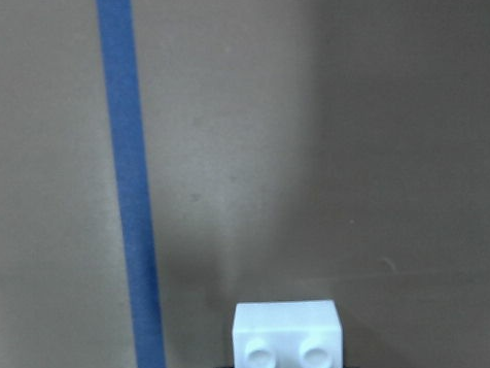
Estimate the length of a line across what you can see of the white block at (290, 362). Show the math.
True span ≈ 3.2 cm
Opposite edges: (234, 364), (341, 361)
Span in the image = √((341 − 234)² + (364 − 361)²) = 107 px
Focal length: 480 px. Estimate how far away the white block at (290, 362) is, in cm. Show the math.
Distance = focal length × true span ÷ span in the image = 480 × 3.2 ÷ 107 = 14.4 cm
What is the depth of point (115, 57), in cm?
14.3
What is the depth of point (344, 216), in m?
0.152
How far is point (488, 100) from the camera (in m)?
0.141
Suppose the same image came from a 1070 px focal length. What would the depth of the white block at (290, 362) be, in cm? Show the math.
Distance = focal length × true span ÷ span in the image = 1070 × 3.2 ÷ 107 = 32.0 cm
